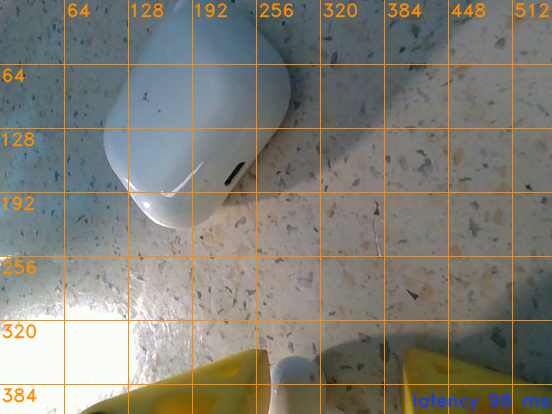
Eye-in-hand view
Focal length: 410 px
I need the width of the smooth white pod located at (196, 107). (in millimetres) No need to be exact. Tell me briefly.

Best guess: 57 mm.

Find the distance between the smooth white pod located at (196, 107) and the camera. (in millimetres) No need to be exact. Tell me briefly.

Around 96 mm.

